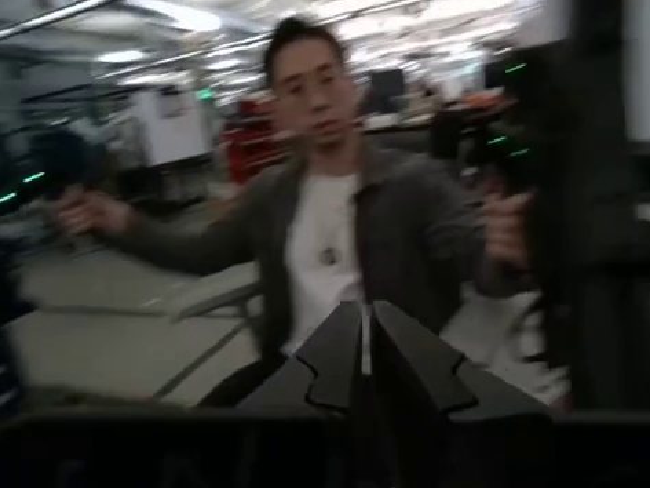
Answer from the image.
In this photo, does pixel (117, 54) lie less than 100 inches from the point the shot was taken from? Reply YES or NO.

NO

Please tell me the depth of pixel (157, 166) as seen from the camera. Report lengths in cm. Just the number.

492.1

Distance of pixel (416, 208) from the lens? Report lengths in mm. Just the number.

810

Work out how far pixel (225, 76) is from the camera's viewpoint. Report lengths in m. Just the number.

5.126

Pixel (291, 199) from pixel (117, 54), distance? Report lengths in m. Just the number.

4.882

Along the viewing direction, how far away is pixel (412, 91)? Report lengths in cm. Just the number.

386.2

